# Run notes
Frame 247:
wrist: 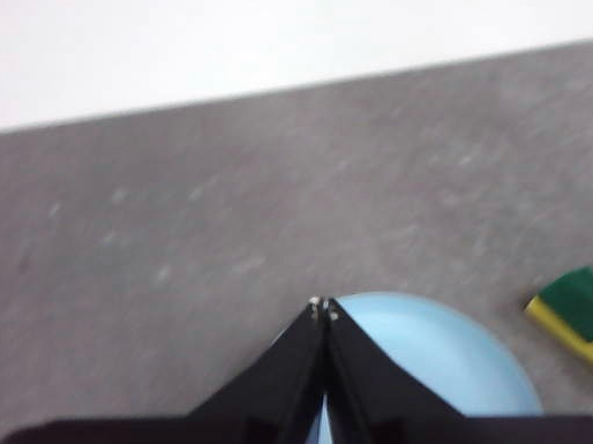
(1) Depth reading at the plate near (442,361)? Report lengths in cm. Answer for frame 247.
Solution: ~42.1 cm
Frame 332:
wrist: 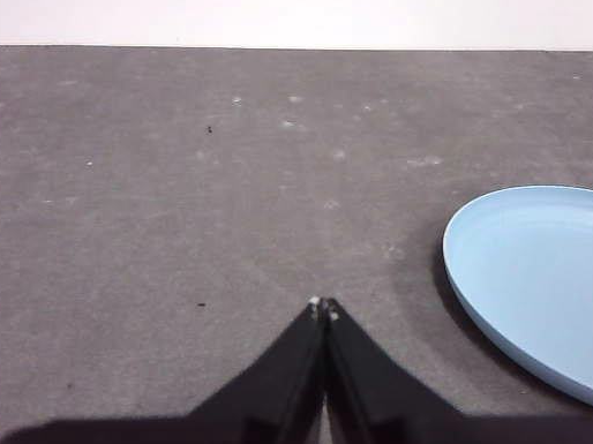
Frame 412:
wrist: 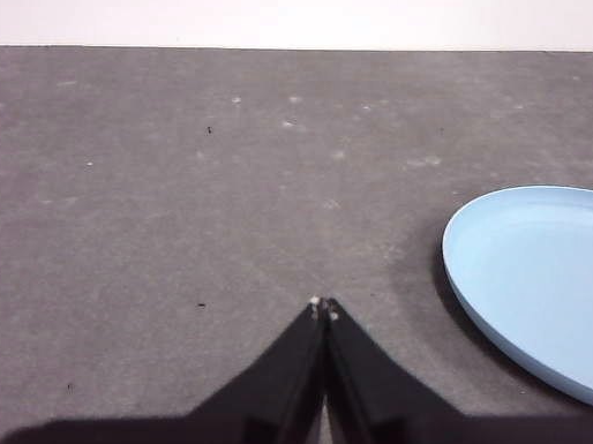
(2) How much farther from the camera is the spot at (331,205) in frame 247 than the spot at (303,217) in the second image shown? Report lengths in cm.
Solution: 20.4 cm
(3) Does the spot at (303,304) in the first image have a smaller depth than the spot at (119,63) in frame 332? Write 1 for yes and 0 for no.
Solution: 1
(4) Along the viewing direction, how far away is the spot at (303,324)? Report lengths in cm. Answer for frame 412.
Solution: ~11.4 cm
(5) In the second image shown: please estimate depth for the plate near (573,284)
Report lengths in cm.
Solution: ~33.2 cm
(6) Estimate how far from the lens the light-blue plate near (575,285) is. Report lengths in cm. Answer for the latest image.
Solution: ~33.1 cm
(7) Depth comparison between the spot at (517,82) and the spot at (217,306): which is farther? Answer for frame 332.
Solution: the spot at (517,82)
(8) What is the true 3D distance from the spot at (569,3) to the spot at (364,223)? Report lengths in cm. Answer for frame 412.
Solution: ~63.7 cm
